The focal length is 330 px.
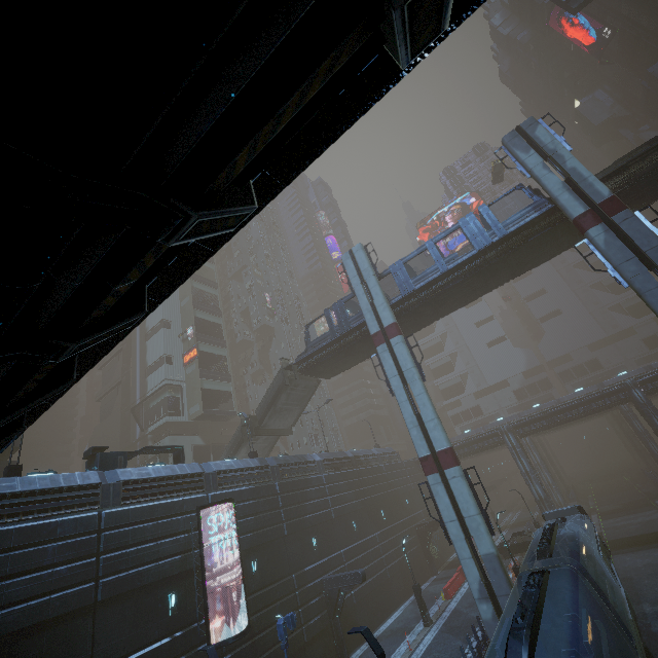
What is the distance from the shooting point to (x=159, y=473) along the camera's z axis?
1959 centimetres

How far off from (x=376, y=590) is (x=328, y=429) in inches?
1226

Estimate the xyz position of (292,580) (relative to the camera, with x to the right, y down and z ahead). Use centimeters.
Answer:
(-247, 1700, 2225)

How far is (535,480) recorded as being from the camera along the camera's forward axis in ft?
125

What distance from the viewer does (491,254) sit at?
22.3 meters

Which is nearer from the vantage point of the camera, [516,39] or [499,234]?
[499,234]

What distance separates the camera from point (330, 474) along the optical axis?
30828 mm

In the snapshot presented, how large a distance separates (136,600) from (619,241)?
2999cm

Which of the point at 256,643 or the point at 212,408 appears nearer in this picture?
the point at 256,643

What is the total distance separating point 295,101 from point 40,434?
103 meters

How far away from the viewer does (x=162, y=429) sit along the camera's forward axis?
4325 cm

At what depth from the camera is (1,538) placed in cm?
1307

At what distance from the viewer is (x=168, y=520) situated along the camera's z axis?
59.3 feet

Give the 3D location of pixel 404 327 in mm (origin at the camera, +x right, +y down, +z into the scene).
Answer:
(6327, -129, 27547)

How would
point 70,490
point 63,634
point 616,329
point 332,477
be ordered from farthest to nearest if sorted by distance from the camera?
point 616,329 > point 332,477 > point 70,490 > point 63,634

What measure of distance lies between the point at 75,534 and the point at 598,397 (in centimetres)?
4677

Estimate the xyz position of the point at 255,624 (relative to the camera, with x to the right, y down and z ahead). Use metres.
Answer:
(-4.24, 17.06, 18.98)

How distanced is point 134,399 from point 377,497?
3696 cm

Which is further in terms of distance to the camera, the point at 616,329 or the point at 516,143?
the point at 616,329

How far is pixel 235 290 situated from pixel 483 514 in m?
62.4

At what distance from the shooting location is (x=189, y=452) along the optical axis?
4200 centimetres

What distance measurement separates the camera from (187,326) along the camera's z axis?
5019 centimetres

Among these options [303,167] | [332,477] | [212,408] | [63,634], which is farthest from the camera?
[212,408]
